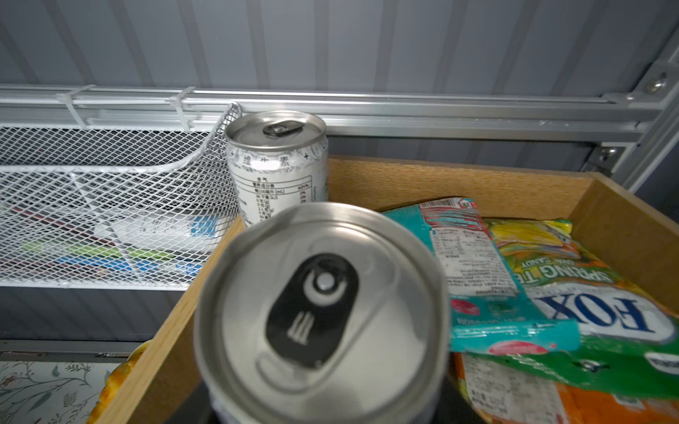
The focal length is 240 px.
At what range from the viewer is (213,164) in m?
0.167

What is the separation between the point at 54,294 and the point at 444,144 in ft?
2.260

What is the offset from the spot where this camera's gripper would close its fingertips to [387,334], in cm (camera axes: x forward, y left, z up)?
(-2.7, -1.8, 1.7)

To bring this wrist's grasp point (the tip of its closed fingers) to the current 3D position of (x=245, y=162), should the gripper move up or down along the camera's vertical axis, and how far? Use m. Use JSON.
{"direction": "up", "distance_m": 0.070}

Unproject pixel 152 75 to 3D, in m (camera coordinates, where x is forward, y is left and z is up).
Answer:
(0.228, 0.167, 0.117)

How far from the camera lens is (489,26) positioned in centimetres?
20.1

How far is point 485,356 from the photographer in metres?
0.162

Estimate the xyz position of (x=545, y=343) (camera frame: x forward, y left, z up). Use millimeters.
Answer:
(133, -122, -71)

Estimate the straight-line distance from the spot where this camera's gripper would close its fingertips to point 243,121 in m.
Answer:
0.113

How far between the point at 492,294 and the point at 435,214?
7.9cm

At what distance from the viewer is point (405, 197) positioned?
0.876 ft

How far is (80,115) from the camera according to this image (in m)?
0.223

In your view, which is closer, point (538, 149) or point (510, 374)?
point (510, 374)

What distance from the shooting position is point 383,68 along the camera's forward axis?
0.725 feet

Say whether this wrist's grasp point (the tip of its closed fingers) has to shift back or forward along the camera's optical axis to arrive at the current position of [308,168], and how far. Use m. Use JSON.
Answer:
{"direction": "forward", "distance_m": 0.026}

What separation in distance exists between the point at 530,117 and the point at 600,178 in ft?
0.287

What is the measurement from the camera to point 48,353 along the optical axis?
0.488 metres

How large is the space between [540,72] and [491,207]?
0.406 feet

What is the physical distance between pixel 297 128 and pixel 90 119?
0.230 metres

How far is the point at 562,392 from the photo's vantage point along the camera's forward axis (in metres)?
0.140

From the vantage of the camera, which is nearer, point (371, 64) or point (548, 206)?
point (371, 64)

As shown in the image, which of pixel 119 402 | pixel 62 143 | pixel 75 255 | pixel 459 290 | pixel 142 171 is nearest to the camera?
pixel 119 402

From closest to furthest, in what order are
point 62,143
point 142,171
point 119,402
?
1. point 119,402
2. point 142,171
3. point 62,143

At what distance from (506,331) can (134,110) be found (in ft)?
1.096

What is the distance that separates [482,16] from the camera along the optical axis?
197 millimetres

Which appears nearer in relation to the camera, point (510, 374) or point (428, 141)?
point (510, 374)

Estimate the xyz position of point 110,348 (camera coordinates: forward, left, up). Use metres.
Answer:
(0.502, 0.456, -0.280)
